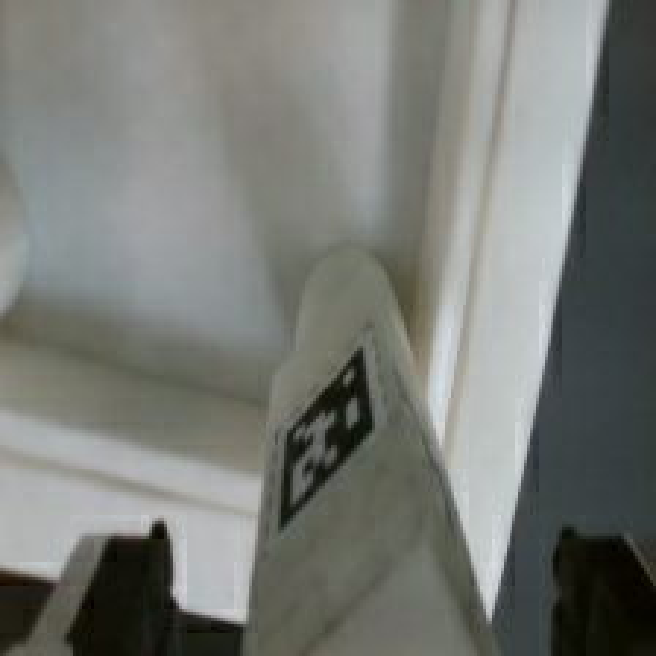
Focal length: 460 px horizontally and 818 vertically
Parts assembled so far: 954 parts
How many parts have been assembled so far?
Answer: 954 parts
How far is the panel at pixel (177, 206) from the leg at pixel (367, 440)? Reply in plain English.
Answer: It comes to 85 millimeters.
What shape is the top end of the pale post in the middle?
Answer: Rounded
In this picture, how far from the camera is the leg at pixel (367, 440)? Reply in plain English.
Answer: That's 81 millimeters.
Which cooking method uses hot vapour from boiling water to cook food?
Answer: Steaming
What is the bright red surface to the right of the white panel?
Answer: It's dark grey, not red.
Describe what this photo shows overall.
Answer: A pale, rounded post carrying a printed marker stands near the inside corner of a white panel with raised edges. Dark gripper fingers show at the lower left and lower right. A dark grey surface lies along the right side.
